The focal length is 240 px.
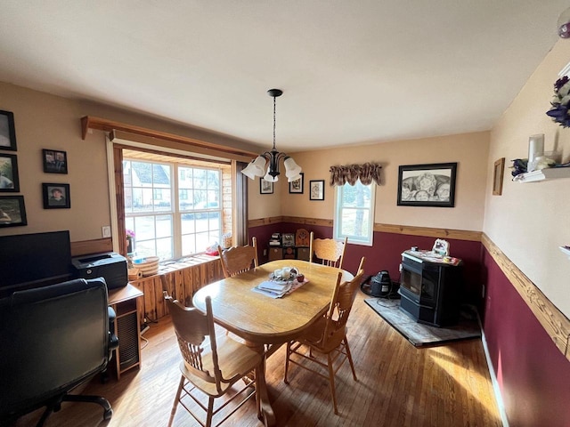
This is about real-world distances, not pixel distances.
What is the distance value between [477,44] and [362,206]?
2856 mm

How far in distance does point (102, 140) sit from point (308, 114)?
2033 mm

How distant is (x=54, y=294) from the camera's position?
1279 mm

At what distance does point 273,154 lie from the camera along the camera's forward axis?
6.78 ft

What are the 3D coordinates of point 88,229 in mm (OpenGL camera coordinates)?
(-1853, -147, -2229)

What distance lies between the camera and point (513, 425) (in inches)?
57.2

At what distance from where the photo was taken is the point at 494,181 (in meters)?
2.44

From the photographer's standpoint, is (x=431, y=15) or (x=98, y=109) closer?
(x=431, y=15)

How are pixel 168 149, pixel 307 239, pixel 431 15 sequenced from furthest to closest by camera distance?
pixel 307 239, pixel 168 149, pixel 431 15

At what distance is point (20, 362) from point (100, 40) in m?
1.75

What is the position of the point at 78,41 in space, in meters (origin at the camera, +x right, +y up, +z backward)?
(-1.11, 0.93, -1.27)

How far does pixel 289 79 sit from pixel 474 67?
1.19m

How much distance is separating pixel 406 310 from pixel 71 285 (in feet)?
11.0

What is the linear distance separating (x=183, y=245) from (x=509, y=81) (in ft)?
12.2

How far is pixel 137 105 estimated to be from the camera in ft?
7.28

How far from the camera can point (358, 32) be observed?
1189mm

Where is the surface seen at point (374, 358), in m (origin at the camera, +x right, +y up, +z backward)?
(0.84, -1.36, -2.22)

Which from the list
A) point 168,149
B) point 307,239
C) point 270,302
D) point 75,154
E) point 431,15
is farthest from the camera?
point 307,239

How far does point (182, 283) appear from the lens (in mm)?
2965

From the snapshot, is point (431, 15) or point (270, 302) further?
point (270, 302)

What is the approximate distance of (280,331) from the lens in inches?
52.7

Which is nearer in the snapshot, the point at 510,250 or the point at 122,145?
the point at 510,250

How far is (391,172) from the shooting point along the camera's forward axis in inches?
143
